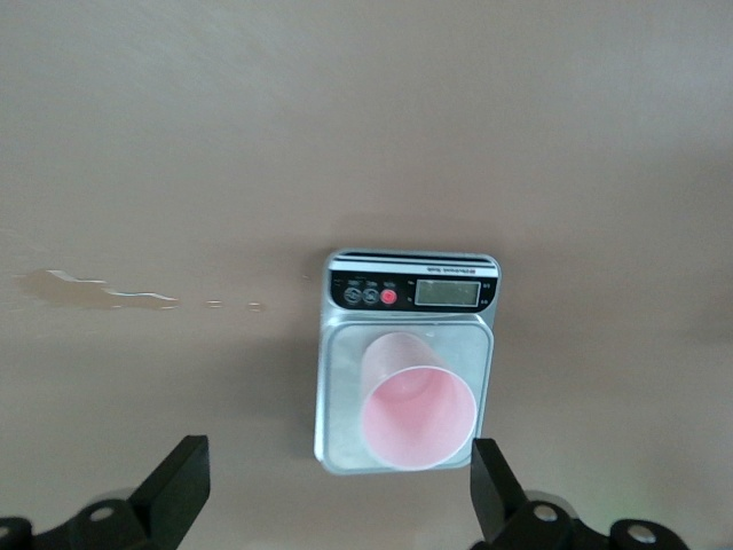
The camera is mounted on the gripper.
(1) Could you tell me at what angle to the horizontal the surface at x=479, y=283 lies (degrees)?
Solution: about 7 deg
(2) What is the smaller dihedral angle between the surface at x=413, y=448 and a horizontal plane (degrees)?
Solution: about 59 deg
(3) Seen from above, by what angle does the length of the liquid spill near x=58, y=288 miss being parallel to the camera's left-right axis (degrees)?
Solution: about 18 deg
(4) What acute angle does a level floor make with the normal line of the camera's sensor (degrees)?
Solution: about 71 deg
